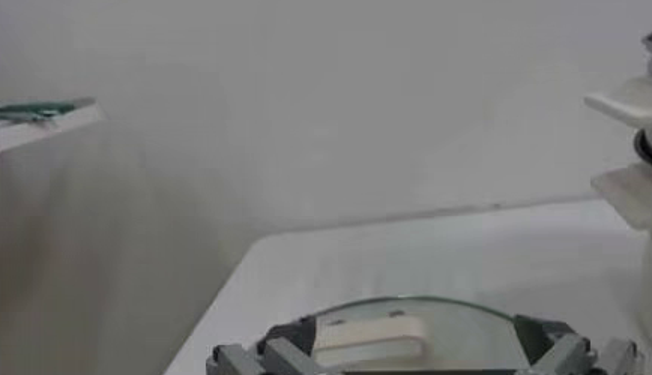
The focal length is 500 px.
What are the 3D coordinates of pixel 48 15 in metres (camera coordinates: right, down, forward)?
(-0.327, -0.204, 0.643)

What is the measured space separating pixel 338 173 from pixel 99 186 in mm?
328

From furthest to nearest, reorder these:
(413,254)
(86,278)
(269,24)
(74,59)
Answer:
(86,278) → (74,59) → (269,24) → (413,254)

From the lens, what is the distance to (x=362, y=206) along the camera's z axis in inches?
26.17

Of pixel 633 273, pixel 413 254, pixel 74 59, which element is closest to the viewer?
pixel 633 273

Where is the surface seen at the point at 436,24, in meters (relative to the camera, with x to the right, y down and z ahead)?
(0.130, -0.190, 0.572)

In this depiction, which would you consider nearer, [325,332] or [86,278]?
[325,332]

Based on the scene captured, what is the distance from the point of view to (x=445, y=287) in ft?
1.56

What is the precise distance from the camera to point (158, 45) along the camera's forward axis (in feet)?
2.08

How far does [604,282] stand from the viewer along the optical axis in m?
0.43

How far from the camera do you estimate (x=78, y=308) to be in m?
0.79

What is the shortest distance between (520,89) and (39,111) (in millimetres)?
512

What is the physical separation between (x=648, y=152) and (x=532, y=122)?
0.29m

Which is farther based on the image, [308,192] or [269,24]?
[308,192]

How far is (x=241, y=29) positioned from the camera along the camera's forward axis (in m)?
0.61

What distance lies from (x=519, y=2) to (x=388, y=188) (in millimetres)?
274

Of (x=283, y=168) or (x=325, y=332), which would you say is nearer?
(x=325, y=332)

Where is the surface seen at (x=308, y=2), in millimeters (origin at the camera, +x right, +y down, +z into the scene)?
(-18, -214, 588)

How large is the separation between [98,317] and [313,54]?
522 millimetres

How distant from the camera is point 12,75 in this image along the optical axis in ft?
2.22

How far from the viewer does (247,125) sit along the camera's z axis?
652mm

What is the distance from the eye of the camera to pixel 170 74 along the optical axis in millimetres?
644

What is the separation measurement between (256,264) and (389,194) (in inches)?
7.62
